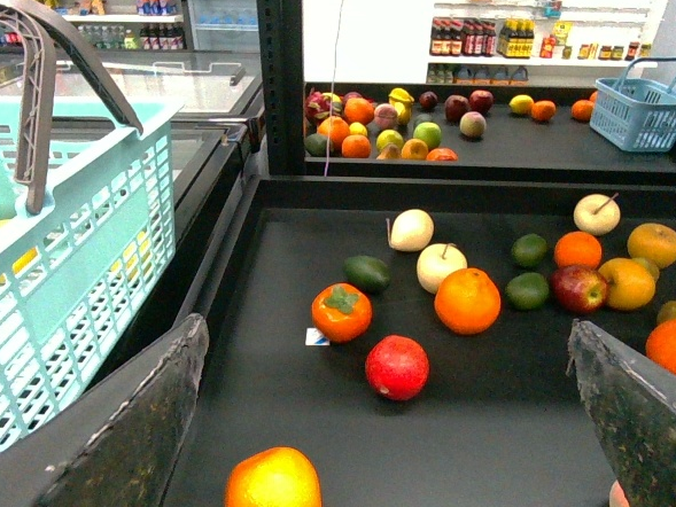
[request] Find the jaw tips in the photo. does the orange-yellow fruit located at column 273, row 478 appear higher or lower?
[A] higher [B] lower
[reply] [B] lower
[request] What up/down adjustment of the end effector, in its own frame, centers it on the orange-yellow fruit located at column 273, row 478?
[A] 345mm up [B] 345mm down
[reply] [B] 345mm down
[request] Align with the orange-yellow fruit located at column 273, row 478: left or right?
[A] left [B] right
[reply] [A] left
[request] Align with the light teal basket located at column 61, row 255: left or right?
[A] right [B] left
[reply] [B] left
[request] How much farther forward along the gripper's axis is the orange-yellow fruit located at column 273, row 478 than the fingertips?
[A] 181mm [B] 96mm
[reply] [A] 181mm
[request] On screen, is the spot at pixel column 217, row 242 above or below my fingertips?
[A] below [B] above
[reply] [B] above
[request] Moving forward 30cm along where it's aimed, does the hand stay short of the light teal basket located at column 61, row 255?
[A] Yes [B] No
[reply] [B] No
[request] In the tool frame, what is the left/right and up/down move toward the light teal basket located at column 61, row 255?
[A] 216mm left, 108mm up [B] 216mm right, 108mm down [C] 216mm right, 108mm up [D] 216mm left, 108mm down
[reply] [D] 216mm left, 108mm down
